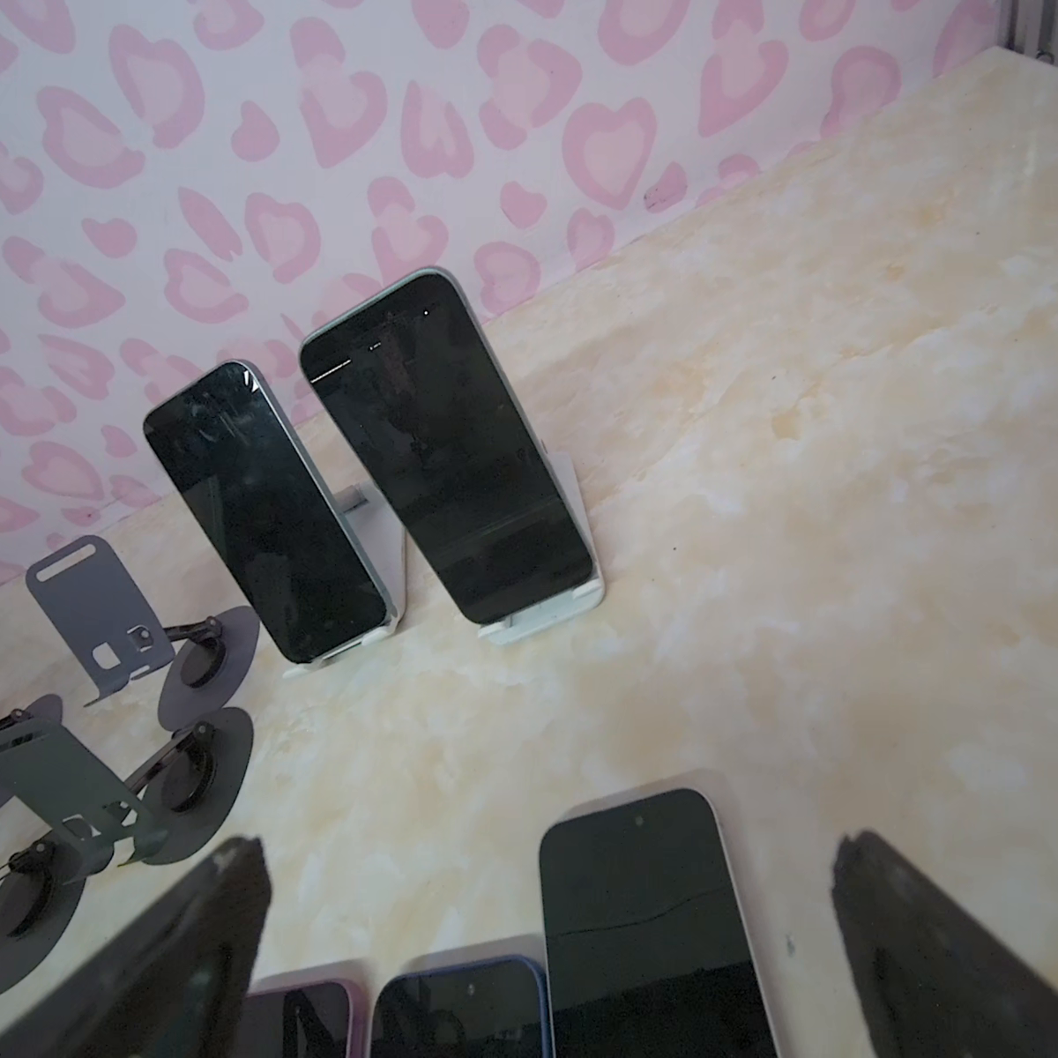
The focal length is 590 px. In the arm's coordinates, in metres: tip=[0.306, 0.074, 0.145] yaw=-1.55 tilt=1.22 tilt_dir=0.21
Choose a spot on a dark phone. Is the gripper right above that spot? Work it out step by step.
Dark phone: at (647, 949)
Going straight down, the gripper lands at: (731, 976)
Gap right in the picture ≈ -0.027 m
Gap up in the picture ≈ 0.008 m
Picture right, in the arm's axes = (cos(yaw), sin(yaw)) = (cos(-1.55), sin(-1.55)) = (0.021, -1.000)
Picture up, in the arm's axes = (-sin(yaw), cos(yaw)) = (1.000, 0.021)
Move = gap right × picture right + gap up × picture up = -0.027 × (0.021, -1.000) + 0.008 × (1.000, 0.021) = (0.007, 0.027) m
New position = tip + move = (0.306, 0.074) + (0.007, 0.027) = (0.313, 0.101) m
Distance to move = √(0.007² + 0.027²) = 0.028 m
Lined up (within 0.02 m)? 0.028 ≥ 0.02, so no
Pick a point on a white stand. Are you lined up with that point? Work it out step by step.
White stand: at (577, 600)
Going straight down, the gripper lands at: (731, 976)
Gap right in the picture ≈ -0.046 m
Gap up in the picture ≈ 0.141 m
Picture right, in the arm's axes = (cos(yaw), sin(yaw)) = (cos(-1.55), sin(-1.55)) = (0.021, -1.000)
Picture up, in the arm's axes = (-sin(yaw), cos(yaw)) = (1.000, 0.021)
Move = gap right × picture right + gap up × picture up = -0.046 × (0.021, -1.000) + 0.141 × (1.000, 0.021) = (0.140, 0.049) m
New position = tip + move = (0.306, 0.074) + (0.140, 0.049) = (0.446, 0.123) m
Distance to move = √(0.140² + 0.049²) = 0.148 m
Lined up (within 0.02 m)? 0.148 ≥ 0.02, so no
